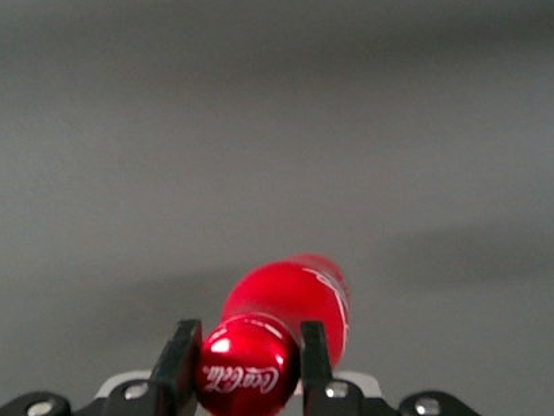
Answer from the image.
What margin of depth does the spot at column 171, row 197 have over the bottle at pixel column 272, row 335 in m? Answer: 0.353 m
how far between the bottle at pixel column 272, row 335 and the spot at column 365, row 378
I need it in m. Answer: 0.027 m
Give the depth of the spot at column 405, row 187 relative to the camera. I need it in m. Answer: 0.488 m
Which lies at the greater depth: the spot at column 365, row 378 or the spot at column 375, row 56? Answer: the spot at column 375, row 56
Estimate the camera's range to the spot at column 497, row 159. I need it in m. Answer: 0.482 m
